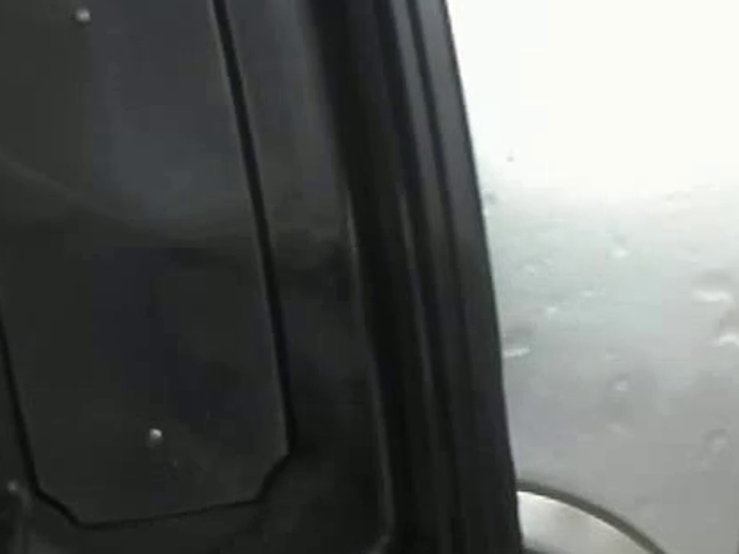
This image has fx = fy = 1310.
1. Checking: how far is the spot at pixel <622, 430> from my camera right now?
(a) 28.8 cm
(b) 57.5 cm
(a) 28.8 cm
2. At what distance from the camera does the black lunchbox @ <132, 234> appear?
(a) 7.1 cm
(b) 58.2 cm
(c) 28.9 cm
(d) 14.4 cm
(c) 28.9 cm
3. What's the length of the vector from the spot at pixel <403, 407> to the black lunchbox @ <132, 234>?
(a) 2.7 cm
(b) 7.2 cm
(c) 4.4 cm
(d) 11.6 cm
(b) 7.2 cm
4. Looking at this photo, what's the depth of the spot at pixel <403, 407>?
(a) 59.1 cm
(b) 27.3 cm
(b) 27.3 cm
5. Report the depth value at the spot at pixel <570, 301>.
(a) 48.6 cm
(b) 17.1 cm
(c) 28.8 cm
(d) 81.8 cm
(c) 28.8 cm
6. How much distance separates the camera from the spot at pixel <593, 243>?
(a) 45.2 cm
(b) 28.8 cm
(b) 28.8 cm
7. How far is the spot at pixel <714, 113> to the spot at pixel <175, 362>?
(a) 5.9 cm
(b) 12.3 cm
(b) 12.3 cm
